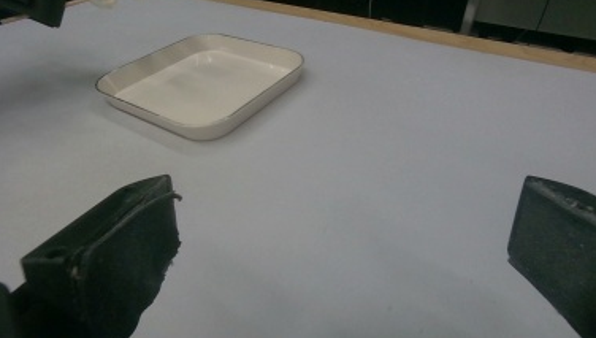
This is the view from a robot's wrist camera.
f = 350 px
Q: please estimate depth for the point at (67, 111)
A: Roughly 309 mm.
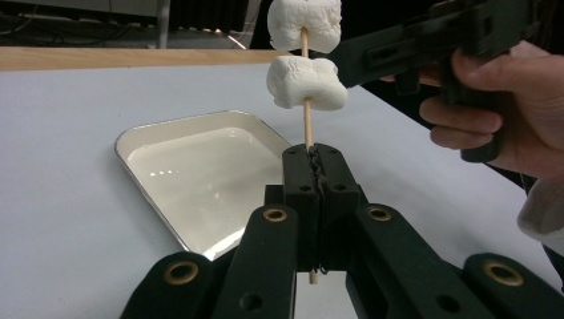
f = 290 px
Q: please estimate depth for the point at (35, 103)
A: Roughly 256 mm.
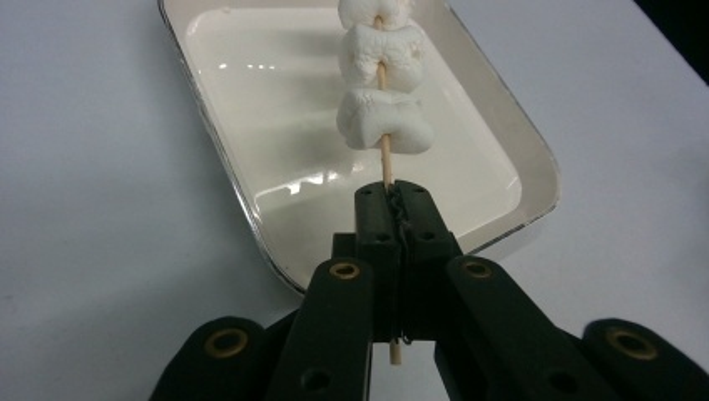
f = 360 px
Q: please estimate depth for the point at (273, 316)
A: Roughly 117 mm.
